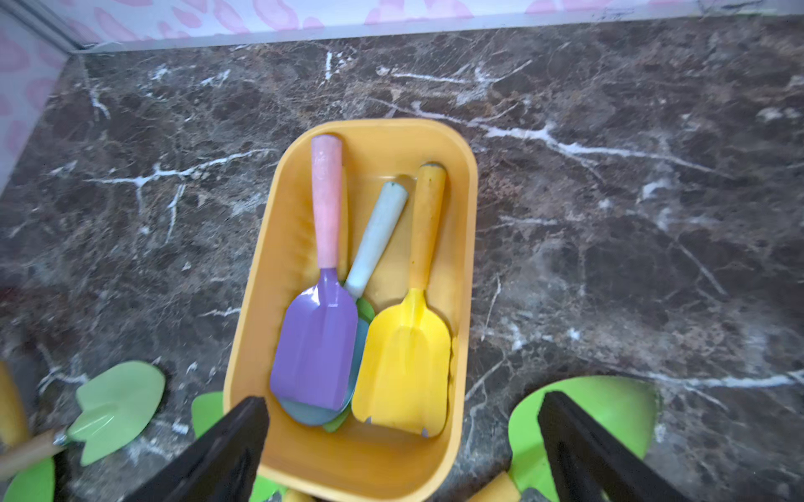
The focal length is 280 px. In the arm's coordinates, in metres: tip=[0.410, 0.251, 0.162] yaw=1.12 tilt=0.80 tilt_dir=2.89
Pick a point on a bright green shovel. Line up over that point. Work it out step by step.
Bright green shovel: at (621, 401)
Going straight down, the gripper lands at: (434, 378)
Gap right in the image ≈ 0.128 m
Gap up in the image ≈ -0.011 m
Image right, in the arm's axes = (cos(yaw), sin(yaw)) = (cos(1.12), sin(1.12)) = (0.436, 0.900)
Image up, in the arm's axes = (-sin(yaw), cos(yaw)) = (-0.900, 0.436)
Move = gap right × image right + gap up × image up = 0.128 × (0.436, 0.900) + (-0.011) × (-0.900, 0.436) = (0.066, 0.110) m
Target = tip + move = (0.410, 0.251) + (0.066, 0.110) = (0.476, 0.361) m
Distance to move = √(0.066² + 0.110²) = 0.128 m
Already lined up (within 0.02 m)? 0.128 ≥ 0.02, so no
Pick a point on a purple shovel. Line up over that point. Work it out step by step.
Purple shovel: at (319, 326)
Going straight down, the gripper lands at: (434, 378)
Gap right in the image ≈ -0.092 m
Gap up in the image ≈ 0.036 m
Image right, in the arm's axes = (cos(yaw), sin(yaw)) = (cos(1.12), sin(1.12)) = (0.436, 0.900)
Image up, in the arm's axes = (-sin(yaw), cos(yaw)) = (-0.900, 0.436)
Move = gap right × image right + gap up × image up = -0.092 × (0.436, 0.900) + 0.036 × (-0.900, 0.436) = (-0.073, -0.067) m
Target = tip + move = (0.410, 0.251) + (-0.073, -0.067) = (0.337, 0.184) m
Distance to move = √((-0.073)² + (-0.067)²) = 0.099 m
Already lined up (within 0.02 m)? 0.099 ≥ 0.02, so no
